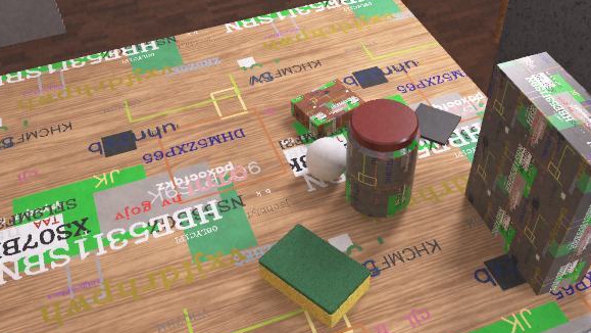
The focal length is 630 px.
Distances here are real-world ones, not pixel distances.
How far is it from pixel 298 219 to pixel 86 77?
0.452 meters

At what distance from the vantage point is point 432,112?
91.7 centimetres

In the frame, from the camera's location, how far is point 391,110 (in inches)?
28.85

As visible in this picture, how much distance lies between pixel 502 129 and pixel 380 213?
7.21 inches

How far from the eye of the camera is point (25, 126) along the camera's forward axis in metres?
0.939

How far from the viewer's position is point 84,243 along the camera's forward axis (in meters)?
0.782

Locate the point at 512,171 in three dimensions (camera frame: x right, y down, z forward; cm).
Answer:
(23.8, 0.5, 68.3)

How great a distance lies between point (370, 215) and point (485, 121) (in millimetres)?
180

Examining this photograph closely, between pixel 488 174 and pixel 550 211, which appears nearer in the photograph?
pixel 550 211

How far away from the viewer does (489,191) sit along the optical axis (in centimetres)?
74.5

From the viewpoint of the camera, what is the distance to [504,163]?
0.696 m

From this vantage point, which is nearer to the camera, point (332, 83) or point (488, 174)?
point (488, 174)

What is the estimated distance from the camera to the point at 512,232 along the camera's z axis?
0.716 m

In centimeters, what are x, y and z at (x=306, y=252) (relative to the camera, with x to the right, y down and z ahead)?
(1.3, 9.9, 71.5)

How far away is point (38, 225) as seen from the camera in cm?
80.5

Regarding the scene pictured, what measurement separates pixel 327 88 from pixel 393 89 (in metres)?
0.109

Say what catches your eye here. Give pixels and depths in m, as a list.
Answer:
- sponge (314, 275): 0.694 m
- ball (326, 158): 0.798 m
- box (326, 108): 0.899 m

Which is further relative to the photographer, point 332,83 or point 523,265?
point 332,83
